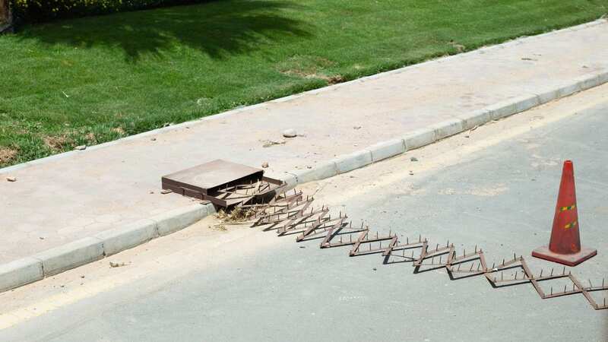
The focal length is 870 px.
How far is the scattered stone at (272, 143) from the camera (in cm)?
986.7
